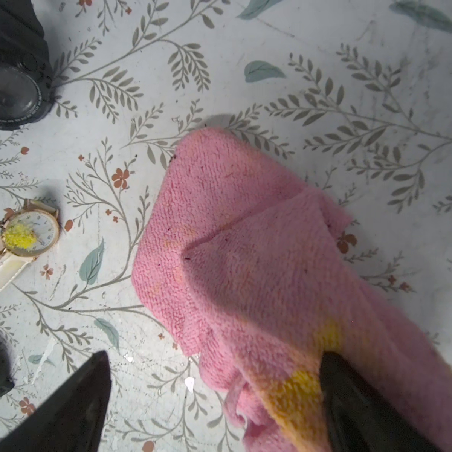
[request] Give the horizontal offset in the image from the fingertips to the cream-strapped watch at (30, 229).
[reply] Left 12.5 cm
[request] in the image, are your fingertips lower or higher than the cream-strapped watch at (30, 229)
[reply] Lower
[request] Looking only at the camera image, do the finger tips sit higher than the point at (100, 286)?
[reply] No
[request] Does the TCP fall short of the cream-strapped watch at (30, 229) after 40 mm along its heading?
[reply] Yes
